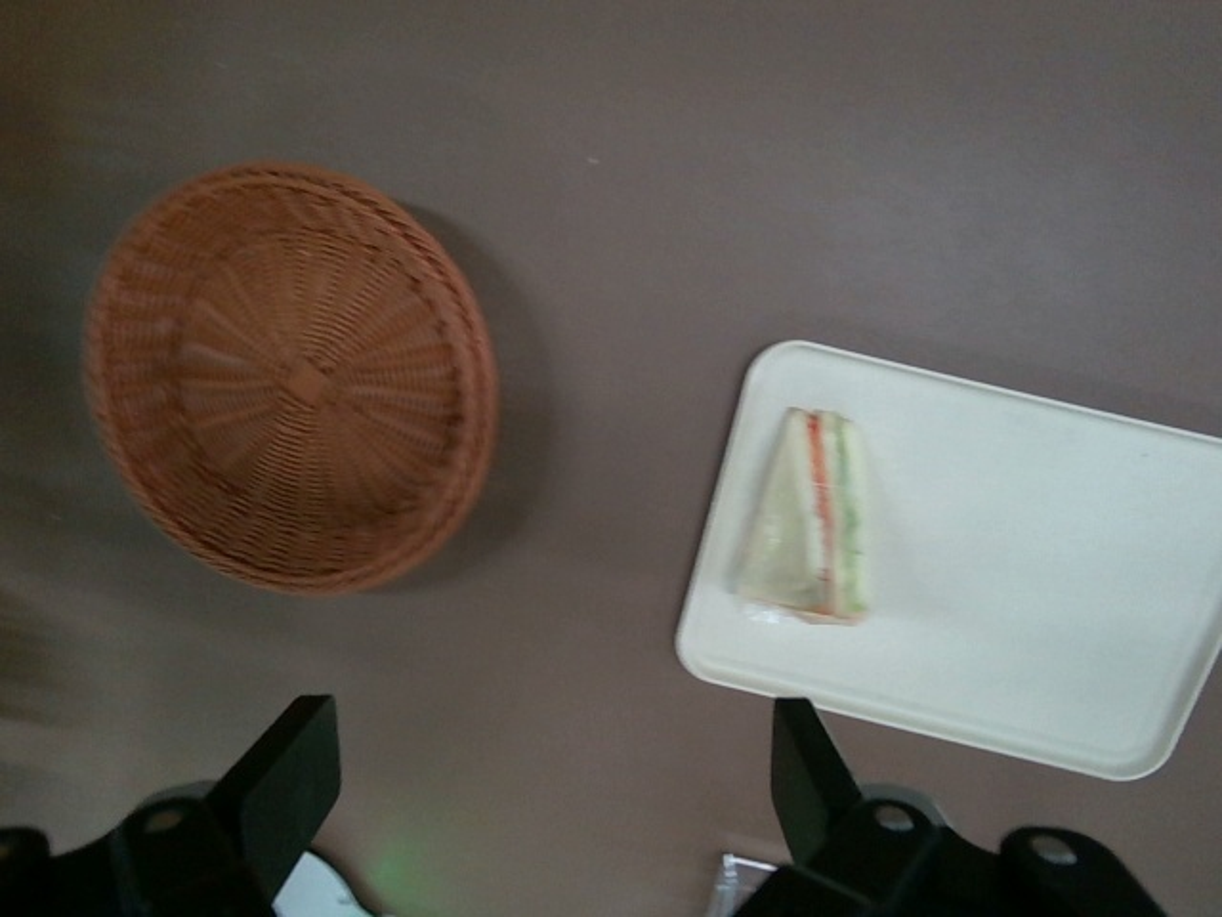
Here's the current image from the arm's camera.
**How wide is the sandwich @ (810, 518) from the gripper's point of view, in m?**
Looks like 0.076 meters.

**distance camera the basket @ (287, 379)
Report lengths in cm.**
About 54.5 centimeters from the camera.

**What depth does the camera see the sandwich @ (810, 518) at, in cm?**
I'd estimate 53.3 centimeters.

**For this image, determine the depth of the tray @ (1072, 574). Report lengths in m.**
I'd estimate 0.527 meters.

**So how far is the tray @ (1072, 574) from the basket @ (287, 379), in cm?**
Straight line: 58.7 centimeters.

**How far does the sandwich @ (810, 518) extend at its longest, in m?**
About 0.152 meters, I think.

